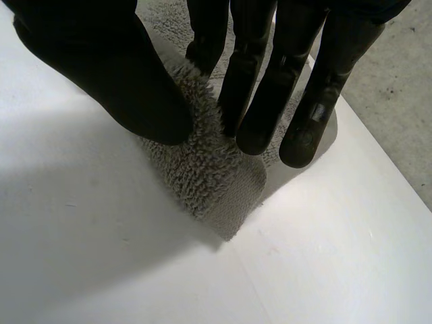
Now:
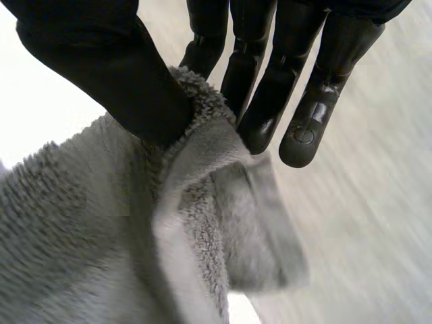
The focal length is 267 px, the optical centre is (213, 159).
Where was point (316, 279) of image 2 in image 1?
out of view
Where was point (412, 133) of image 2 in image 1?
out of view
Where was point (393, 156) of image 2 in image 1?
out of view
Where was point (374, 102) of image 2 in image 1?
out of view
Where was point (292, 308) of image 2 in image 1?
out of view
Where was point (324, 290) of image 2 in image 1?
out of view
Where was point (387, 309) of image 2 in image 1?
out of view
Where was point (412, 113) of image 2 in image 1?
out of view
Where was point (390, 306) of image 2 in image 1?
out of view
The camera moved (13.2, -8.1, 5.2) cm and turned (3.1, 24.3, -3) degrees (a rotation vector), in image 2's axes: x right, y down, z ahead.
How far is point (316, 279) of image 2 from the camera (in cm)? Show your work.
Same point in image 1: out of view, so can't triangulate
Depth by eye ≈ 53.9 cm
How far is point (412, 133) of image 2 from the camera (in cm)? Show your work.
Same point in image 1: out of view, so can't triangulate
Depth by eye ≈ 47.9 cm
